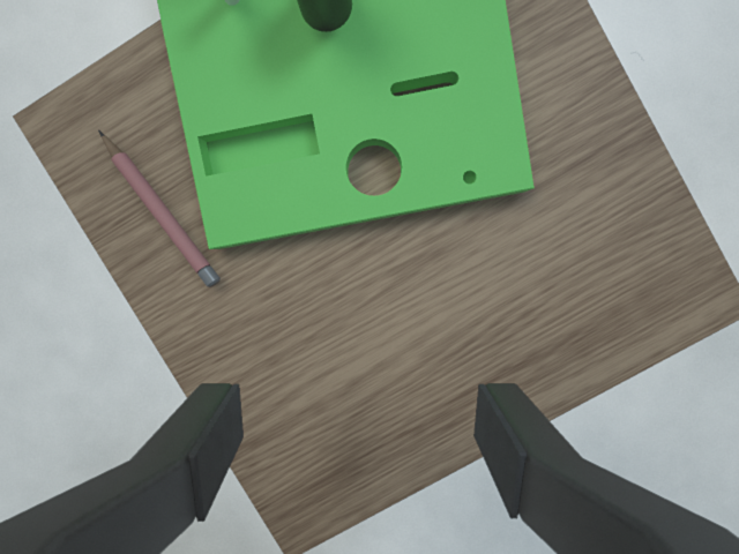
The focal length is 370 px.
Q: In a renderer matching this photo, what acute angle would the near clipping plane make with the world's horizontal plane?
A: about 4 deg
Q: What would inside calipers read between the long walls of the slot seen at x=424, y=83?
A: about 0.6 centimeters
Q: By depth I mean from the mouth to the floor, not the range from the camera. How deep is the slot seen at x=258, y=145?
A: about 0.9 centimeters
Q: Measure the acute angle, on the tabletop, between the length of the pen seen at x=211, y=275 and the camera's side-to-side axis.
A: about 54 deg
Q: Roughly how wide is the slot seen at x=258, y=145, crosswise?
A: about 1.8 centimeters
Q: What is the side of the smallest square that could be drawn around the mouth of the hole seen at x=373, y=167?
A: about 2.6 centimeters
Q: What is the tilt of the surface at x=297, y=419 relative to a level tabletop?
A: about 0 deg
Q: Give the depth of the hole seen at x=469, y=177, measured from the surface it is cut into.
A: about 0.5 centimeters
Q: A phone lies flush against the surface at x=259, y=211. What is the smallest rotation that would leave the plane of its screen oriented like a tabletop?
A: about 0 deg
